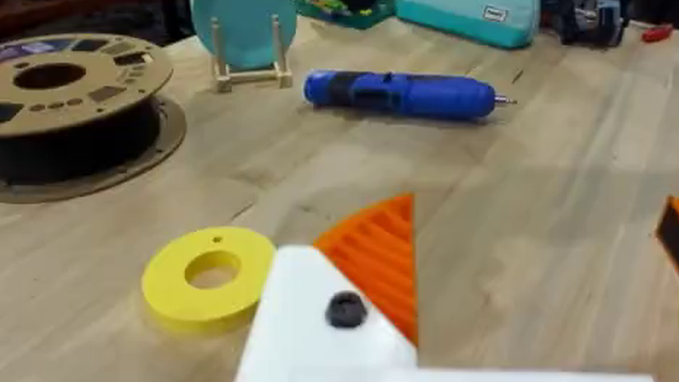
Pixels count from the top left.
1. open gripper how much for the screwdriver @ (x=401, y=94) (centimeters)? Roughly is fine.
4 cm.
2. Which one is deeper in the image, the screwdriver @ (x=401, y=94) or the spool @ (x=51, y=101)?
The screwdriver.
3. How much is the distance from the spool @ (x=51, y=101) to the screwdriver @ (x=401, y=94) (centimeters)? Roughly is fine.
31 cm.
